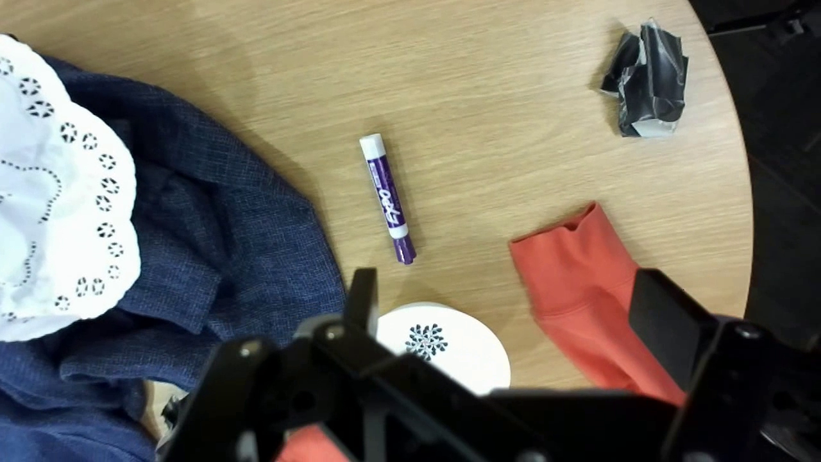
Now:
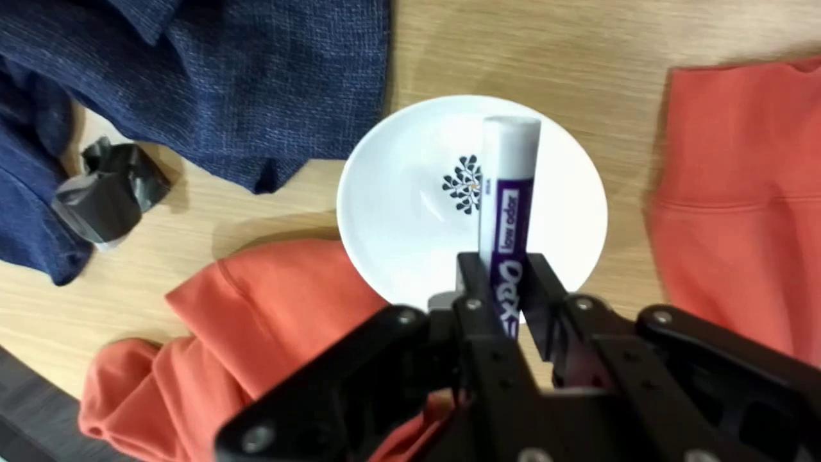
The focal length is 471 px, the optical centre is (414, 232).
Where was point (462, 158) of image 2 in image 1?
[411, 328]
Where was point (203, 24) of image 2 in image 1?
[226, 310]
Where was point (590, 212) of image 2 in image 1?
[493, 345]
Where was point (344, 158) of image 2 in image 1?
hidden
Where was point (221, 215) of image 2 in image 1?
hidden
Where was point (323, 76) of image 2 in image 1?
[307, 311]
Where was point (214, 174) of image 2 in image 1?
hidden
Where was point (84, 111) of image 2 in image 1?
[153, 383]
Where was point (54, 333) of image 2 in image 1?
out of view
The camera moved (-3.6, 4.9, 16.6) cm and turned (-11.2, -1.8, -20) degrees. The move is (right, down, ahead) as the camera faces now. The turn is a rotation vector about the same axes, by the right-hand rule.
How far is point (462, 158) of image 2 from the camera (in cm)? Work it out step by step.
In image 1: (411, 328)
Lens distortion: small
Corrected for the turn = (411, 328) rotated by (11.2, 1.8, 20) degrees = (409, 232)
Disparity in y = 232 - 158 = 74 px
Pixels from centre = 232 - 232 = 0 px
Depth = (focal length * move down - pixels from centre * move ahead) / disparity = (471 * 4.9 - 0 * 16.6) / 74 = (2307.9 - 0) / 74 = 2307.9 / 74 = 31.2 cm
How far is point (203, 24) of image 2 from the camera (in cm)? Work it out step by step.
In image 1: (226, 310)
Lens distortion: small
Corrected for the turn = (226, 310) rotated by (11.2, 1.8, 20) degrees = (243, 153)
Disparity in y = 153 - 24 = 129 px
Pixels from centre = 153 - 232 = -79 px
Depth = (focal length * move down - pixels from centre * move ahead) / disparity = (471 * 4.9 - (-79) * 16.6) / 129 = (2307.9 - (-1311.4)) / 129 = 3619.3 / 129 = 28.1 cm
